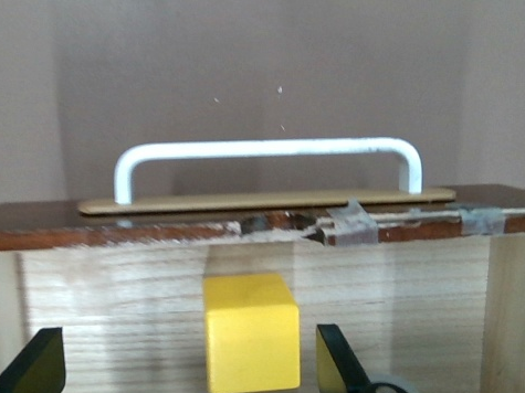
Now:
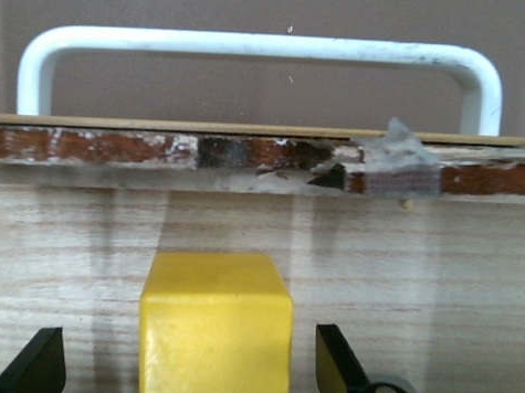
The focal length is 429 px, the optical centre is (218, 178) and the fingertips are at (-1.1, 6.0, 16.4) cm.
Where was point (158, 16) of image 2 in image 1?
[178, 86]
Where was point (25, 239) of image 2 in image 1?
[113, 275]
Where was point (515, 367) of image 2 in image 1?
[451, 334]
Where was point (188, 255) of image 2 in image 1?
[226, 279]
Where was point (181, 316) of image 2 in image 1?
[230, 322]
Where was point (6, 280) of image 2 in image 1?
[100, 304]
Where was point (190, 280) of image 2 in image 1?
[233, 298]
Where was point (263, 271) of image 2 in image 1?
[277, 286]
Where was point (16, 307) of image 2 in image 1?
[108, 322]
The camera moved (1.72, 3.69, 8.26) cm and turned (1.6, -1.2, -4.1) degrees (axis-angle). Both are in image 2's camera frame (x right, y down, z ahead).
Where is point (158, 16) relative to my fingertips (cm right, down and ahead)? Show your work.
Same point in image 1: (178, 86)
Lens distortion: small
With the camera's turn undone = (178, 86) rotated by (-1.6, 1.2, 4.1) degrees = (193, 96)
Disparity in y = 96 - 16 = 80 px
Pixels from centre = 96 - 178 = -82 px
Depth = (focal length × move down - pixels from centre × move ahead) / disparity = (429 × 3.69 - (-82) × 8.26) / 80 = (1583.01 - (-677.32)) / 80 = 2260.33 / 80 = 28.3 cm
Right of the camera = (x - centre x) × depth / focal length = (158 - 218) × 28.3 / 429 = -4.0 cm
Down from the camera = (y - centre y) × depth / focal length = (16 - 178) × 28.3 / 429 = -10.7 cm
From the fingertips = (right, down, depth) - fingertips = (-4.0, -10.7, 28.3) - (-1.1, 6.0, 16.4) = (-2.9, -16.7, 11.9) cm
Would the fingertips close on that exact spot? no
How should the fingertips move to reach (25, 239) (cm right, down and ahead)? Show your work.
Same point in image 1: (113, 275)
Lens distortion: small
With the camera's turn undone = (113, 275) rotated by (-1.6, 1.2, 4.1) degrees = (115, 280)
Disparity in x = 115 - 25 = 90 px
Pixels from centre = 115 - 218 = -103 px
Depth = (focal length × move right - pixels from centre × move ahead) / disparity = (429 × 1.72 - (-103) × 8.26) / 90 = (737.88 - (-850.78)) / 90 = 1588.66 / 90 = 17.7 cm
Right of the camera = (x - centre x) × depth / focal length = (25 - 218) × 17.7 / 429 = -8.0 cm
Down from the camera = (y - centre y) × depth / focal length = (239 - 178) × 17.7 / 429 = 2.5 cm
From the fingertips = (right, down, depth) - fingertips = (-8.0, 2.5, 17.7) - (-1.1, 6.0, 16.4) = (-6.9, -3.5, 1.3) cm
Would the fingertips close on that exact spot? no
